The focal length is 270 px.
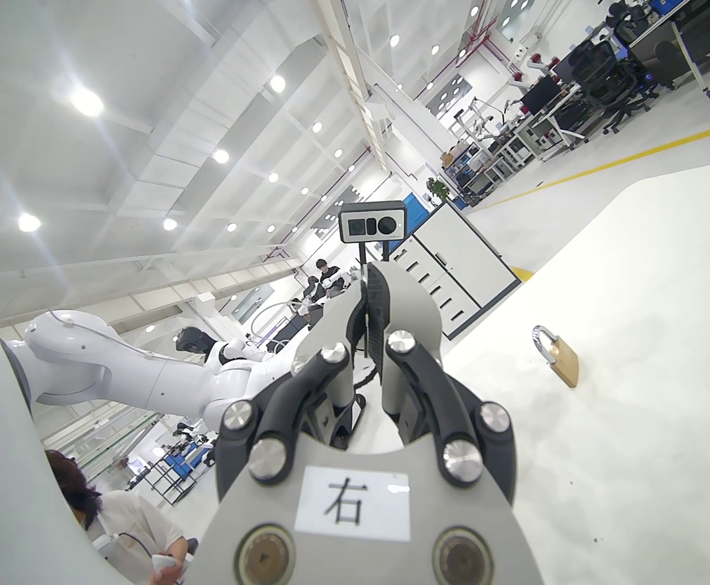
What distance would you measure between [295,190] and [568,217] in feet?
15.228

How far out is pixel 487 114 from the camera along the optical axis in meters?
5.635

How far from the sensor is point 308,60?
10.614 ft

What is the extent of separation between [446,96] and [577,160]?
364.0 centimetres

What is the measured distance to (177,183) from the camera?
3266 millimetres

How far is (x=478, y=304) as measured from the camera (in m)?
2.305

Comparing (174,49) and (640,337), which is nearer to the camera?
(640,337)

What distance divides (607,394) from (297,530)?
29.7 centimetres

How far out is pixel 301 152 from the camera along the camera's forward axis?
15.579ft

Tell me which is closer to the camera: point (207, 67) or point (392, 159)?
point (207, 67)

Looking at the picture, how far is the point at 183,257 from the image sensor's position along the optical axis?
4.548 metres

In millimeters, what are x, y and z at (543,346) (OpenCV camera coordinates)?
(187, 68, 269)

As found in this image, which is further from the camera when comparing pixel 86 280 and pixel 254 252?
pixel 254 252

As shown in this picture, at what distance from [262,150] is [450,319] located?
12.276 ft

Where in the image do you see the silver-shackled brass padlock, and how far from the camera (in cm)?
(556, 355), 26.6 cm

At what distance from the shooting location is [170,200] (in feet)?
11.144

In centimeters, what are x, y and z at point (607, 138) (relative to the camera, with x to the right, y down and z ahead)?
(303.9, -177.0, 310.1)

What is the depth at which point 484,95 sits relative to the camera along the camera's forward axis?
5.633 m
